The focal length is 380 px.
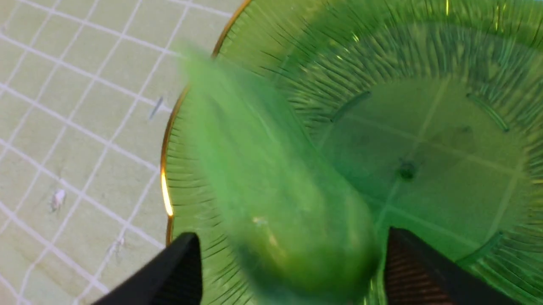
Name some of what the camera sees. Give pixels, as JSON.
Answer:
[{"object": "cucumber", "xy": [275, 182]}]

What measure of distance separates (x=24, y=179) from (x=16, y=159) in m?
0.020

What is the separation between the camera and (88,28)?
0.930 ft

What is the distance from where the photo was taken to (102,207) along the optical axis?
22.4 centimetres

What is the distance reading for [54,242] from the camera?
0.740 feet

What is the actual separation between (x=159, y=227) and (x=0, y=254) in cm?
11.0

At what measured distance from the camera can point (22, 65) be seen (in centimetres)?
29.3

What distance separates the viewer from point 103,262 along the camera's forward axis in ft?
0.691

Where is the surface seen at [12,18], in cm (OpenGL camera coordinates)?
(-21.4, 11.5, -31.8)

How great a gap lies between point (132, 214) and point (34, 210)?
0.235ft

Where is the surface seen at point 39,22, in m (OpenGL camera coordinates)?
(-0.183, 0.106, -0.304)

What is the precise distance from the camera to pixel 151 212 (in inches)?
8.38

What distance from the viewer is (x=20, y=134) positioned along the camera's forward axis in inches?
10.48

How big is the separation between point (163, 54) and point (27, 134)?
0.361ft

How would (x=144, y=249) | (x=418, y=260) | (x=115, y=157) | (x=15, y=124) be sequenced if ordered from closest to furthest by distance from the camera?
1. (x=418, y=260)
2. (x=144, y=249)
3. (x=115, y=157)
4. (x=15, y=124)

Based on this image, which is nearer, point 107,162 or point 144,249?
point 144,249

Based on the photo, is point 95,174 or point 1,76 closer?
point 95,174

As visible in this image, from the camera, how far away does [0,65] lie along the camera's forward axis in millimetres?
300
